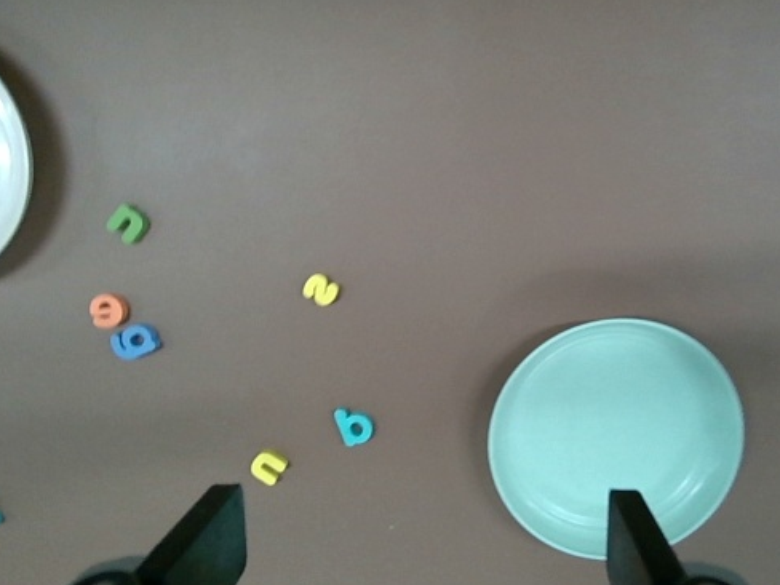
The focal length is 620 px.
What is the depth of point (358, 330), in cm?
48.9
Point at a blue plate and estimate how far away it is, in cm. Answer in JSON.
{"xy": [619, 403], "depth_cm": 49.5}
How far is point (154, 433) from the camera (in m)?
0.501
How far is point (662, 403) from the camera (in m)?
0.495
